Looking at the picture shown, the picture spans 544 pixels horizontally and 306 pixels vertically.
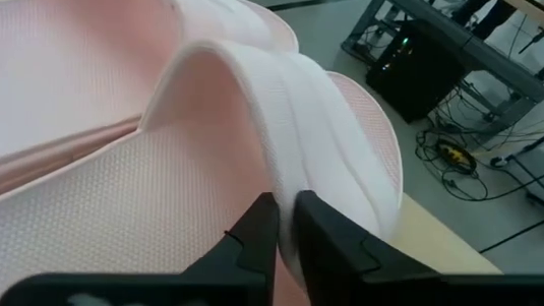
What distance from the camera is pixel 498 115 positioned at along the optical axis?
227.1 centimetres

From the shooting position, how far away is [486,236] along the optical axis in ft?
6.04

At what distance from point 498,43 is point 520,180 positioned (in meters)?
0.92

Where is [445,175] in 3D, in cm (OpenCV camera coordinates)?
(104.8, 13.5, 204.0)

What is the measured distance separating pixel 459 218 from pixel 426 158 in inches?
15.94

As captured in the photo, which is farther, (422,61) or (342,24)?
(342,24)

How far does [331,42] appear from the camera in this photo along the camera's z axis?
8.428 ft

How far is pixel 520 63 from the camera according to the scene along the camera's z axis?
202.5 centimetres

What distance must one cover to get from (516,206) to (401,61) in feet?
3.78

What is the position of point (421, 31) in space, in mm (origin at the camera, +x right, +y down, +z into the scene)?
(919, -754, 2060)

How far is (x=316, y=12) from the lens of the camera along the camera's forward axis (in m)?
2.78

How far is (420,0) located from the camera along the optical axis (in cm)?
216.0

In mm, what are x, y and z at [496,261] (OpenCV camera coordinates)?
(1154, 561, 1751)

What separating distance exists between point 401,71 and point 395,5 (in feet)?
1.56

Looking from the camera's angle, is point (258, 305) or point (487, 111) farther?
point (487, 111)

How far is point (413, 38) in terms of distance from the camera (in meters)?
2.10

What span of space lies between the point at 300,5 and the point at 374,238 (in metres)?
2.99

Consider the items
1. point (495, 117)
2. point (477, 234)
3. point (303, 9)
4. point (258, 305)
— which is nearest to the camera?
point (258, 305)

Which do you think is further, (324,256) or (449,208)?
(449,208)

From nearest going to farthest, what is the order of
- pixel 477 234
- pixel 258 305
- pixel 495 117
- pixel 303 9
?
pixel 258 305, pixel 477 234, pixel 495 117, pixel 303 9

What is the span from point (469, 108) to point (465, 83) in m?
0.21

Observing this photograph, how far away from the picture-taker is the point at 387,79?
2.27 meters

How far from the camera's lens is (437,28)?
2.10m
